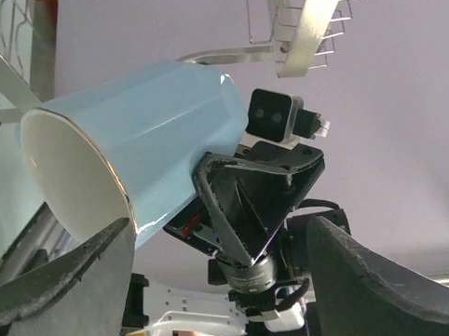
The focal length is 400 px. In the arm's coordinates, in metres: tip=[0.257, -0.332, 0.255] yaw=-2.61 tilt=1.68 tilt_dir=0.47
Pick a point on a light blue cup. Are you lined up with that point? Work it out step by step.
Light blue cup: at (117, 138)
Spot straight below the gripper: left of the picture
Error right in the picture ≈ -0.044 m, after correcting for the viewing angle (in raw pixels, the point is right of the landing spot)
Error up in the picture ≈ -0.004 m
Picture right, in the arm's axes = (cos(yaw), sin(yaw)) = (cos(-2.61), sin(-2.61)) = (-0.862, -0.507)
Picture up, in the arm's axes = (-sin(yaw), cos(yaw)) = (0.507, -0.862)
Move = error right × picture right + error up × picture up = -0.044 × (-0.862, -0.507) + (-0.004) × (0.507, -0.862) = (0.036, 0.026) m
Goal = tip + move = (0.257, -0.332) + (0.036, 0.026) = (0.293, -0.306) m
Length of the move = √(0.036² + 0.026²) = 0.044 m
Lined up (within 0.02 m)? 0.044 ≥ 0.02, so no
